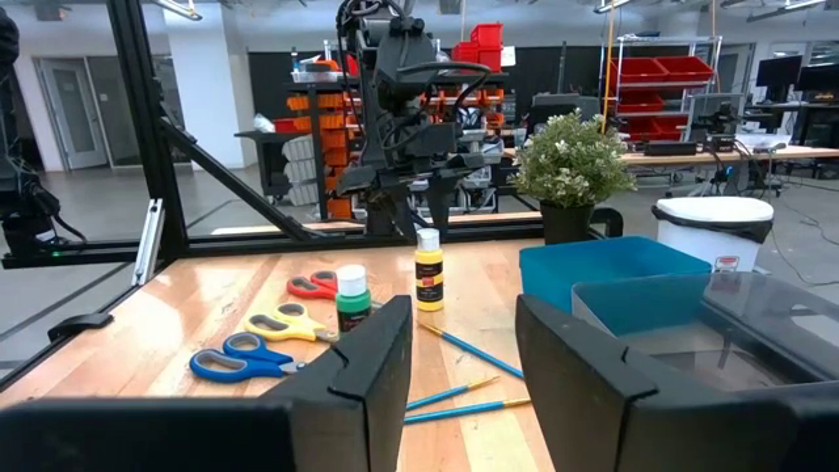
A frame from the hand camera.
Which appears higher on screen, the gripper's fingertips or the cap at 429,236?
the cap at 429,236
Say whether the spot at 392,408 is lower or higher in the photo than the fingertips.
lower
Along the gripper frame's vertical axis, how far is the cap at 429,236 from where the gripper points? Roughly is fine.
12 cm down
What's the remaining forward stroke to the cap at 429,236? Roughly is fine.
37 cm
